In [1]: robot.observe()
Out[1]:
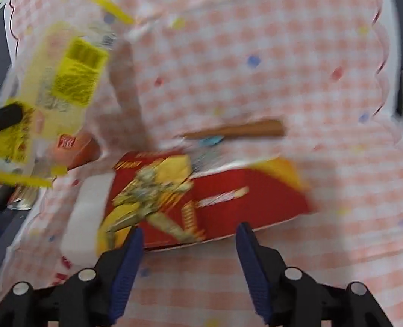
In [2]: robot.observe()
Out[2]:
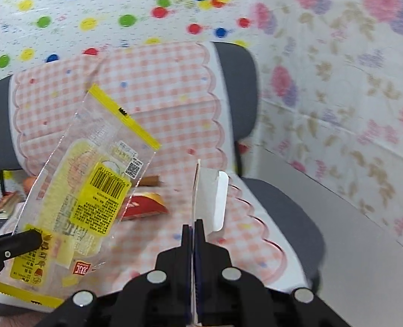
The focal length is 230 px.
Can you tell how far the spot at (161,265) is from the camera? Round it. 8 centimeters
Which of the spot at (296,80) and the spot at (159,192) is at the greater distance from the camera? the spot at (296,80)
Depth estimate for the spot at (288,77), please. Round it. 69 centimeters
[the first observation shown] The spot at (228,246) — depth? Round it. 19 centimeters
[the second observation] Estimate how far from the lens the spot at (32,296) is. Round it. 15 centimeters
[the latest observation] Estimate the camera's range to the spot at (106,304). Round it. 6 centimeters
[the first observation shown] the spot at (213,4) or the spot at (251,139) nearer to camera the spot at (213,4)
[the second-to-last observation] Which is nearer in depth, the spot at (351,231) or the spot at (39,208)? the spot at (351,231)
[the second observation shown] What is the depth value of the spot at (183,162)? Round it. 59 centimeters
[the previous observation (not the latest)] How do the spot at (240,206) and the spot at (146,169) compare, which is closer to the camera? the spot at (240,206)
